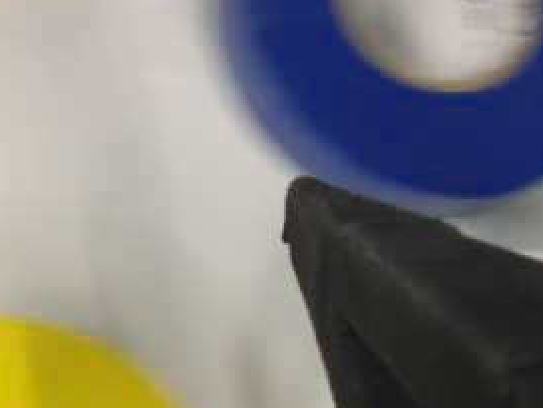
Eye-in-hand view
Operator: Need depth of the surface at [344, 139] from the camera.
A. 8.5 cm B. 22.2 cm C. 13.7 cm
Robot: B
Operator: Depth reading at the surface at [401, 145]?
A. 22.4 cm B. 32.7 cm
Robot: A
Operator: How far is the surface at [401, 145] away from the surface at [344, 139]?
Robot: 1.0 cm.
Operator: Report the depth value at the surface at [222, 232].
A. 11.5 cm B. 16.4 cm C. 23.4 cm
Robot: C
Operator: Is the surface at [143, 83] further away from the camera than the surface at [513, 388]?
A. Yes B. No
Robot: A
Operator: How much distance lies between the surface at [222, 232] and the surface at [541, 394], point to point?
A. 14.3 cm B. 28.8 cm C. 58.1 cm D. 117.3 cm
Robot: A
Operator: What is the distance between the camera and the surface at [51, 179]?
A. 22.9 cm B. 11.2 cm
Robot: A
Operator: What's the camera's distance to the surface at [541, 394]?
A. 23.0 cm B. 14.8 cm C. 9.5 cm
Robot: C
